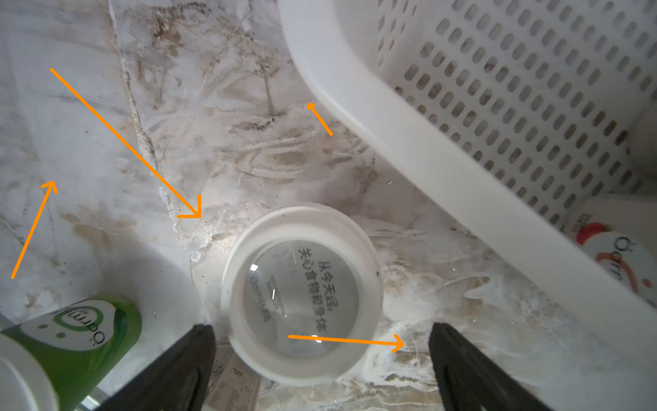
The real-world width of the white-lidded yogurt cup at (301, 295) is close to 2.6 in.
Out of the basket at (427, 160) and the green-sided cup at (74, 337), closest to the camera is the basket.
